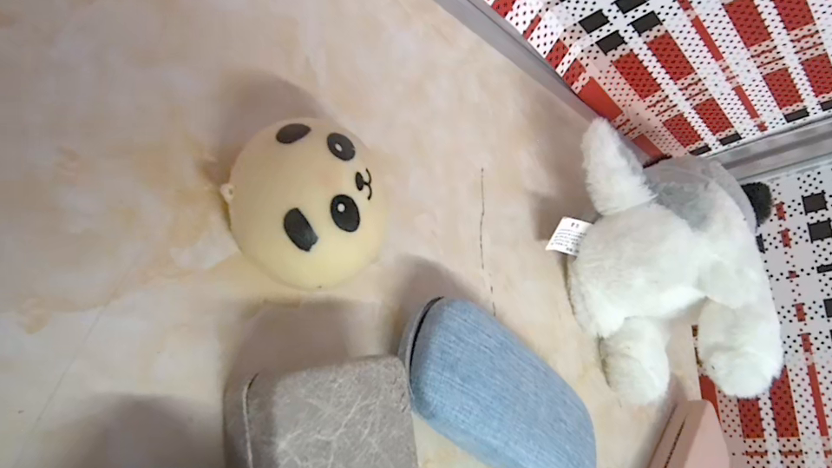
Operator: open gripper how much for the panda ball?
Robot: 60 mm.
